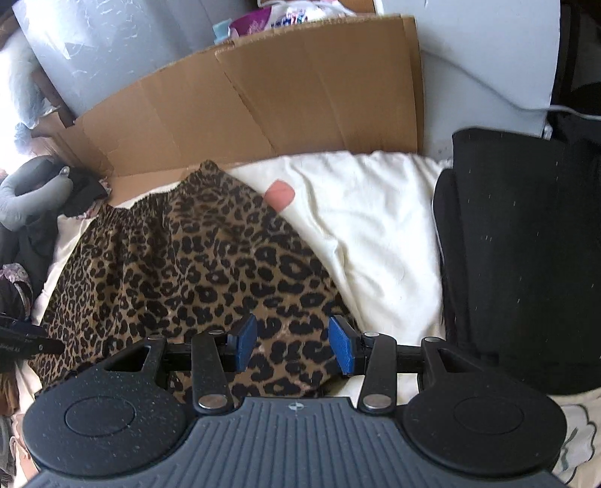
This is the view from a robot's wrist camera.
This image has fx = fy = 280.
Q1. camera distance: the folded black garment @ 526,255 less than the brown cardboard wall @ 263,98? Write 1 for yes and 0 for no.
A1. 1

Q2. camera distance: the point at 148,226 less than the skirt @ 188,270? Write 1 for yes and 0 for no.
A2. 0

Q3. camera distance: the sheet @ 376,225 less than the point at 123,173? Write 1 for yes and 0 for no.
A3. 1

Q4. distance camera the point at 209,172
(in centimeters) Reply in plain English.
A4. Relative to the camera, the point at 209,172 sits at a depth of 41.7 centimeters.

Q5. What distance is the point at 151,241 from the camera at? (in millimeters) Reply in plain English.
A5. In camera coordinates, the point at 151,241 has a depth of 377 millimeters.

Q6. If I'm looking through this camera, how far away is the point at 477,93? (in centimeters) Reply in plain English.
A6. The distance between the lens and the point at 477,93 is 24.6 centimeters.

